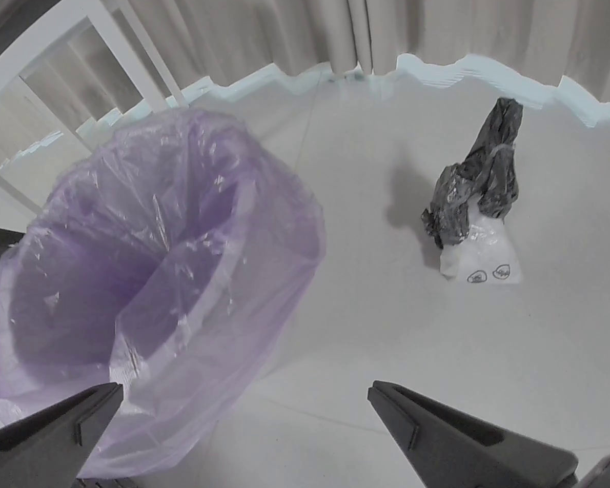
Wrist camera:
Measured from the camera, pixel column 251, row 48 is 0.61 metres away.
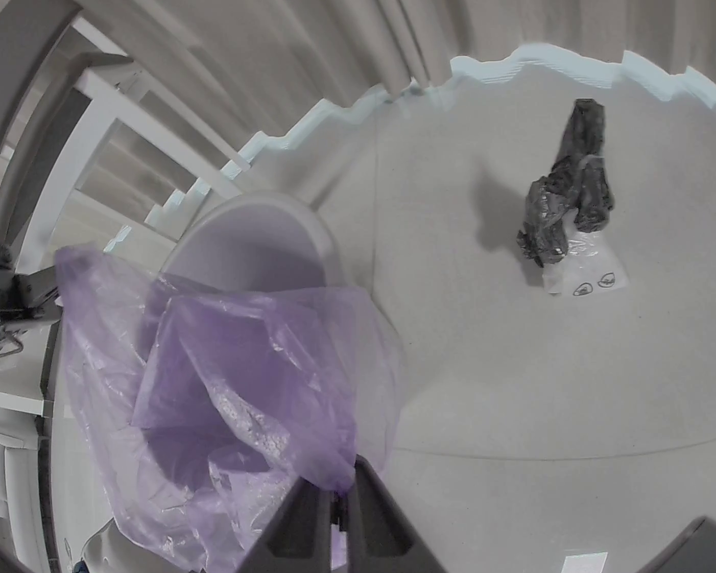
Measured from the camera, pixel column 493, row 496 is 0.23 metres away.
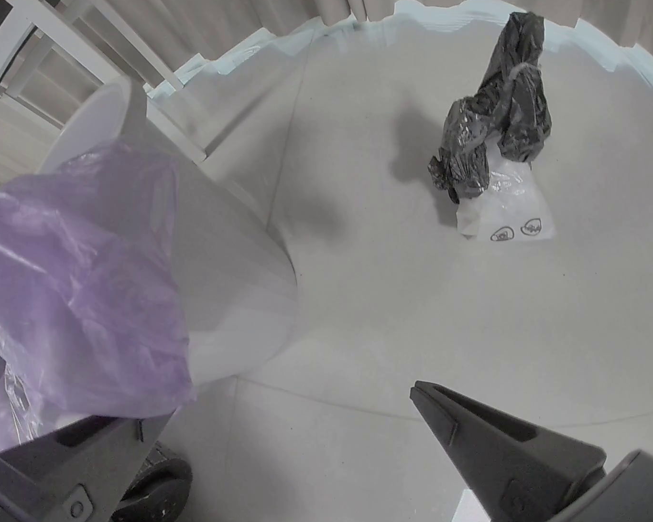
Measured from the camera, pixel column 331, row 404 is 0.24 metres away.
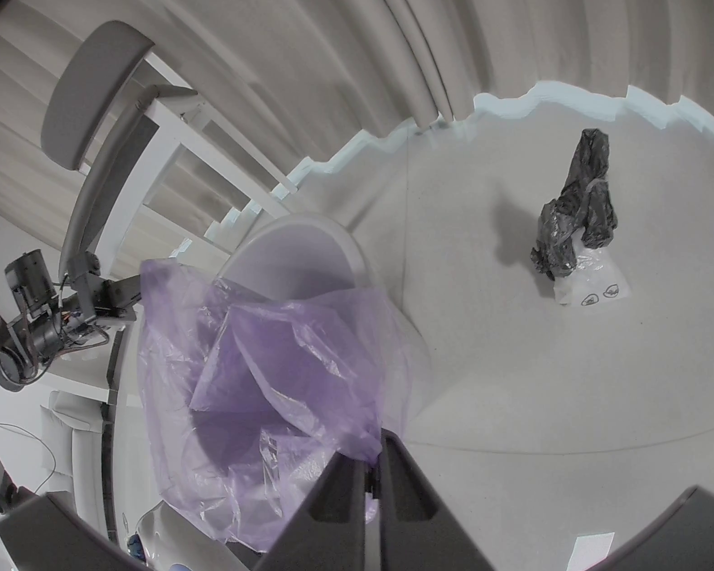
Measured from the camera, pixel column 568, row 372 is 0.21 metres away.
